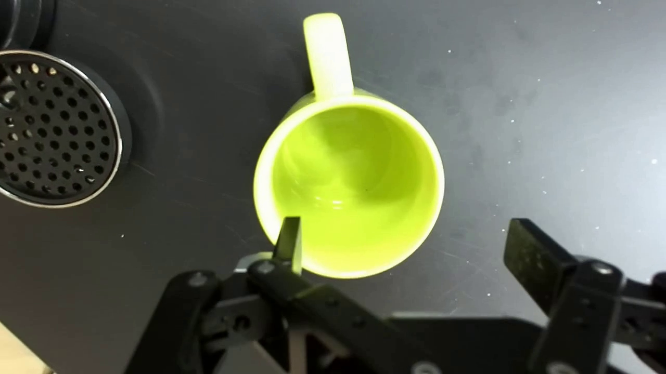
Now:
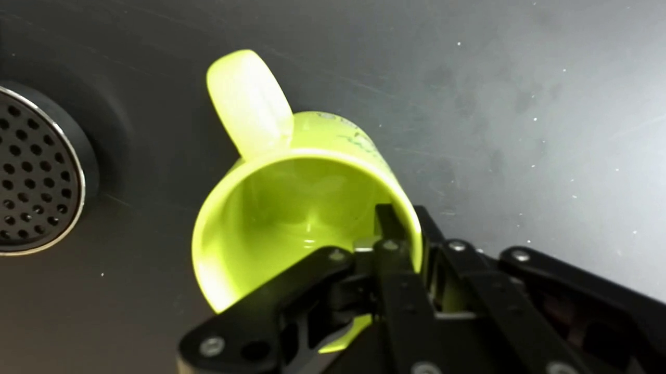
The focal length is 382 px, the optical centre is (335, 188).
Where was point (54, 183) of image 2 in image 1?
[95, 146]
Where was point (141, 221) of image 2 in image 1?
[162, 189]
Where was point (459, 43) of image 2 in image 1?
[449, 51]
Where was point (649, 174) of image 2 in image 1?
[609, 176]
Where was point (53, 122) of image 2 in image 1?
[100, 93]
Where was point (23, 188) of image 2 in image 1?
[67, 149]
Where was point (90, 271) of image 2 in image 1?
[112, 233]
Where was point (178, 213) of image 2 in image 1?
[195, 184]
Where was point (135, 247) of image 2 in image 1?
[154, 213]
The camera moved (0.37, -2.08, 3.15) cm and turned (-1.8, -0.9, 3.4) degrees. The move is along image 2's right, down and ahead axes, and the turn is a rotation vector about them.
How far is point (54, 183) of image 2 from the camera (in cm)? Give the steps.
Match in image 1: (95, 146)
Lens distortion: small
Corrected for the turn = (95, 146) rotated by (1.8, 0.9, -3.4) degrees = (100, 148)
Disparity in x = 100 − 54 = 46 px
Pixels from centre = 100 − 335 = -235 px
Depth = (focal length × move right − pixels from centre × move ahead) ÷ disparity = (382 × 0.37 − (-235) × 3.15) ÷ 46 = (141.34 − (-740.25)) ÷ 46 = 881.59 ÷ 46 = 19.2 cm
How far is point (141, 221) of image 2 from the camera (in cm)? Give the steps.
Match in image 1: (162, 189)
Lens distortion: small
Corrected for the turn = (162, 189) rotated by (1.8, 0.9, -3.4) degrees = (169, 187)
Disparity in y = 187 − 221 = -34 px
Pixels from centre = 187 − 188 = -1 px
Depth = (focal length × move down − pixels from centre × move ahead) ÷ disparity = (382 × (-2.08) − (-1) × 3.15) ÷ (-34) = (-794.56 − (-3.15)) ÷ (-34) = -791.41 ÷ (-34) = 23.3 cm
